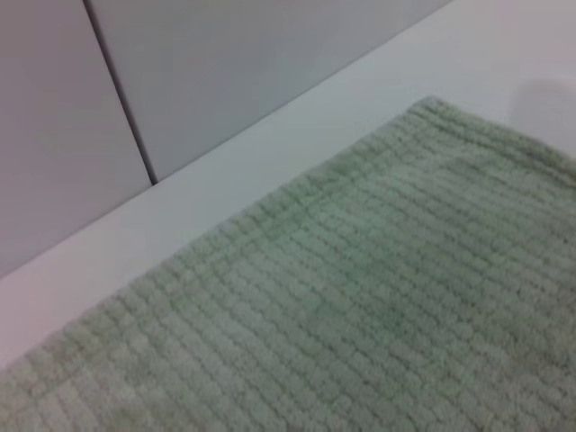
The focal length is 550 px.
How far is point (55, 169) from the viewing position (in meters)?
0.304

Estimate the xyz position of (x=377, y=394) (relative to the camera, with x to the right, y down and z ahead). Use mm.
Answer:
(40, 73, 229)

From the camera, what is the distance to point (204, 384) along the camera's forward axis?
23.9cm

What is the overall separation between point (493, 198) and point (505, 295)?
0.065 m

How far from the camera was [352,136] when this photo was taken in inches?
14.33

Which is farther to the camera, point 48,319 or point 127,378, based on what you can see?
point 48,319

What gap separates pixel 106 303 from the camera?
268 mm

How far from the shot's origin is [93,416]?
23.3cm

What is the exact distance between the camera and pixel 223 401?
23.2 centimetres

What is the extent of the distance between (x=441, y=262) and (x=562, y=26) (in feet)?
0.892

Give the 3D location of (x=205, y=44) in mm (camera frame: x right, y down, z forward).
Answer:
(-45, -104, 329)

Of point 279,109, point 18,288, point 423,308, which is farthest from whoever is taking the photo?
point 279,109

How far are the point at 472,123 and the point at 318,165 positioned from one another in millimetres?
99

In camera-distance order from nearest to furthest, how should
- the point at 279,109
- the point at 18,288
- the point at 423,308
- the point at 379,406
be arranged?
1. the point at 379,406
2. the point at 423,308
3. the point at 18,288
4. the point at 279,109

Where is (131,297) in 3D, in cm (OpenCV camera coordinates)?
(-7.4, 3.9, 27.1)

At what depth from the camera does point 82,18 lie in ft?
0.899

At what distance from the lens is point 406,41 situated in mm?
445

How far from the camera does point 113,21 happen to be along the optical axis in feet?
0.936

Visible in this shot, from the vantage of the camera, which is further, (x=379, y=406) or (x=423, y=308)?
(x=423, y=308)

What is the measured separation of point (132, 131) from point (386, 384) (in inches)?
8.04

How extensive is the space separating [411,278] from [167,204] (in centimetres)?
15.4

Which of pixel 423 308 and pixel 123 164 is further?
pixel 123 164

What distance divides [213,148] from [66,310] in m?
0.145
